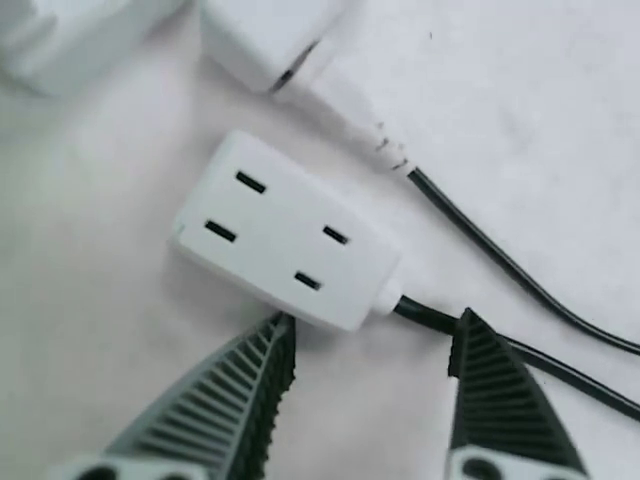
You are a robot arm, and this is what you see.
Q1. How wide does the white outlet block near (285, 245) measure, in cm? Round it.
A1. 3 centimeters

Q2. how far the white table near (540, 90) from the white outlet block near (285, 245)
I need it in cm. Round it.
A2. 8 centimeters

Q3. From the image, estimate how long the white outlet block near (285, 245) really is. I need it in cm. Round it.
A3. 5 centimeters

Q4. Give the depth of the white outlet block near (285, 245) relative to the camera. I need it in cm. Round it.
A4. 10 centimeters

